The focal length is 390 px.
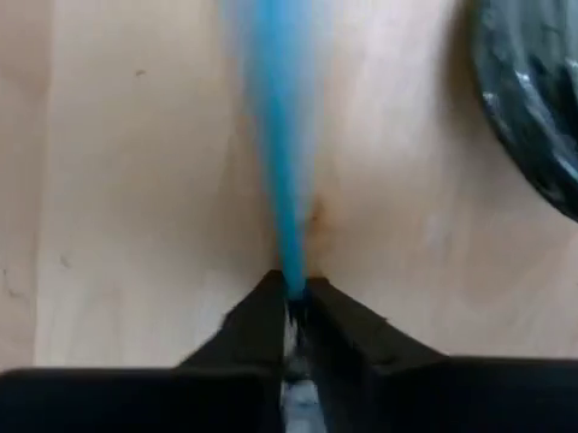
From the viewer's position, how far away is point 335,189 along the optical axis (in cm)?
9.0

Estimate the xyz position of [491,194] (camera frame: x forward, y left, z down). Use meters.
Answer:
(0.091, -0.045, -0.005)

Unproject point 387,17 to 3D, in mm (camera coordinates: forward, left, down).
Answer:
(80, -19, -40)

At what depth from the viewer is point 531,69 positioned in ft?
0.242

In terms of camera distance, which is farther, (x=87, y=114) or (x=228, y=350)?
(x=87, y=114)

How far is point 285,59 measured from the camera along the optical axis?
0.268 feet

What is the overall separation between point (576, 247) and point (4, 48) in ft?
0.447

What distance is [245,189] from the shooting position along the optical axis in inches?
3.52

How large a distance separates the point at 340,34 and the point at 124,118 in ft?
0.163

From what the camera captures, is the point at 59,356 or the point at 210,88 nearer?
the point at 210,88

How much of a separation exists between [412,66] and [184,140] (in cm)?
5.1

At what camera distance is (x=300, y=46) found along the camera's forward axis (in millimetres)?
81

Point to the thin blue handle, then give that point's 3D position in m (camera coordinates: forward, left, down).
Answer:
[275,156], at (0.088, 0.003, -0.013)

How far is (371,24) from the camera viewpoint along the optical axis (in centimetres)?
8.0

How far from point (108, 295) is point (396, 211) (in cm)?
7.5

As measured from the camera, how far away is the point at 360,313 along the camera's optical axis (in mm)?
78

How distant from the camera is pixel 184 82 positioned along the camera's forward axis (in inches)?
3.24

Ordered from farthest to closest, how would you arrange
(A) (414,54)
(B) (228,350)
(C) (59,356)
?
1. (C) (59,356)
2. (A) (414,54)
3. (B) (228,350)
